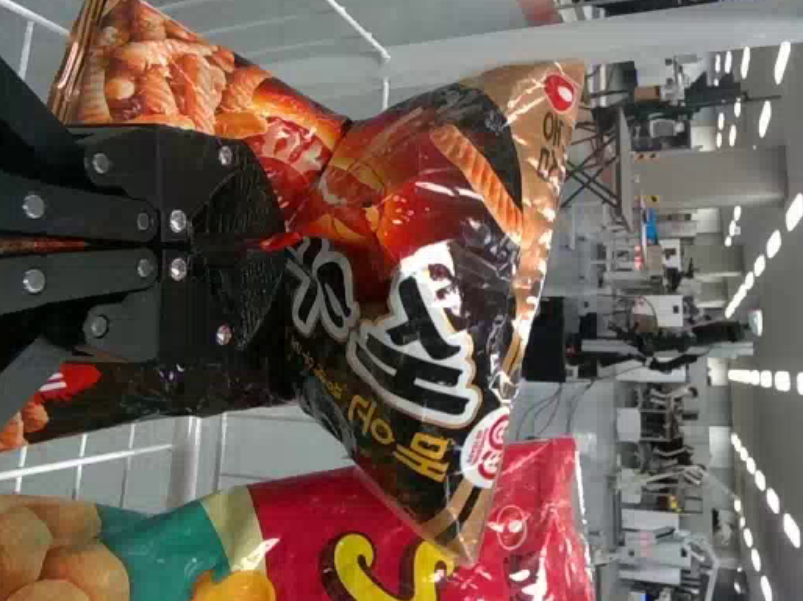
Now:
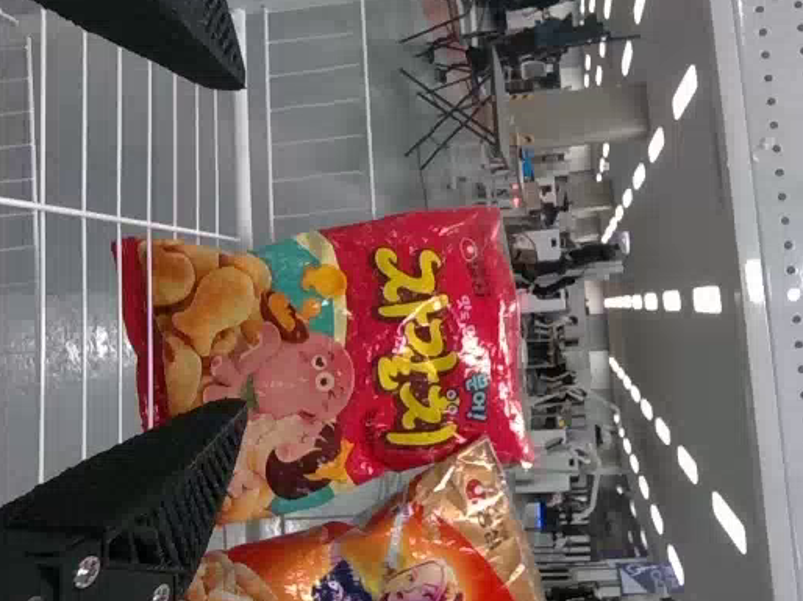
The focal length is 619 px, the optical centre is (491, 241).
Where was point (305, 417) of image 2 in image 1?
out of view
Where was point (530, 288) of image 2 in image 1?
[647, 362]
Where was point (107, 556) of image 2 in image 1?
on the gripper
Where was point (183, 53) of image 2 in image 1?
moved
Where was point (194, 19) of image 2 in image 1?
moved
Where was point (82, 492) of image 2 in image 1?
on the gripper
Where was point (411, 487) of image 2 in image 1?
out of view
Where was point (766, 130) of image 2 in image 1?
out of view
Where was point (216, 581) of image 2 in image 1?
out of view
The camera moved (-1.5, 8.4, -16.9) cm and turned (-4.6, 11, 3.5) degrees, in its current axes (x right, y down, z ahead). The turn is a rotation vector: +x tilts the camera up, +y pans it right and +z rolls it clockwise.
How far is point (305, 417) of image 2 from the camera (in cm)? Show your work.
In image 1: out of view, so can't triangulate
Depth by eye ≈ 34.5 cm
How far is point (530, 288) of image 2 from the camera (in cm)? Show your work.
In image 1: (647, 362)
Lens distortion: small
Corrected for the turn = (647, 362) rotated by (4.6, -11, -3.5) degrees = (529, 302)
Parallax in y = 302 - 288 = 14 px
Pixels from centre = 302 - 241 = 61 px
Depth = (focal length × move down - pixels from centre × move ahead) / parallax = (619 × 8.4 - 61 × (-16.9)) / 14 = (5199.6 - (-1030.9)) / 14 = 6230.5 / 14 = 445.0 cm
